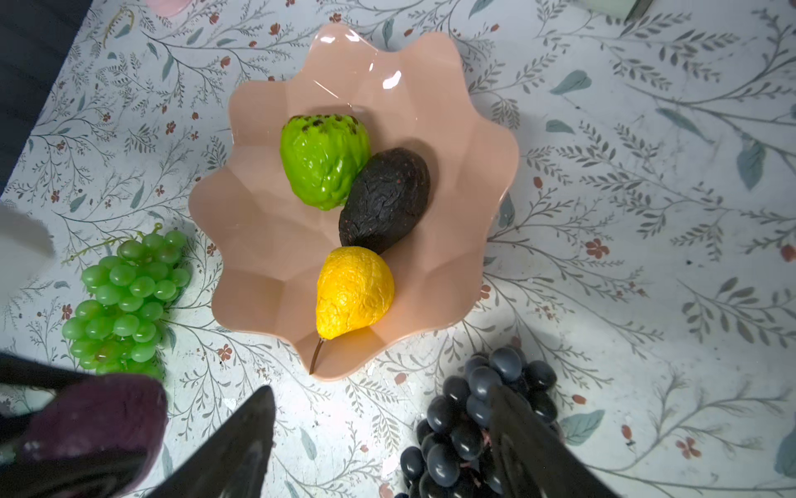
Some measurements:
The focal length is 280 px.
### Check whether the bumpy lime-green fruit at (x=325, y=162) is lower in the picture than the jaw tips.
No

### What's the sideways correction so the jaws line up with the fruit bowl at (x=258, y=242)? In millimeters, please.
115 millimeters to the left

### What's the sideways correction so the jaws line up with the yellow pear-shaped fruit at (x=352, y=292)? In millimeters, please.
23 millimeters to the left

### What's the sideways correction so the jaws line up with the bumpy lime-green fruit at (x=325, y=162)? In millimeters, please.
46 millimeters to the left

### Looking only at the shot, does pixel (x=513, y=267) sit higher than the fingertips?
Yes

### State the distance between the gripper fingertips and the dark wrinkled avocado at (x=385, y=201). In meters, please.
0.132 meters

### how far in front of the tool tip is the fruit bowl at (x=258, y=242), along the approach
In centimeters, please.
15.9 centimeters

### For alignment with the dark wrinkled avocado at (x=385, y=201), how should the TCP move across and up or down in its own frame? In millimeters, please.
1 millimeter to the left; 24 millimeters up

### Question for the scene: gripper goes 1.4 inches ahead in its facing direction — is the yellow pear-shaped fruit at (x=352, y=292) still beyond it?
Yes

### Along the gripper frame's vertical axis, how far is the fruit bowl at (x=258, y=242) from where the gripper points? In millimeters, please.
21 millimeters down

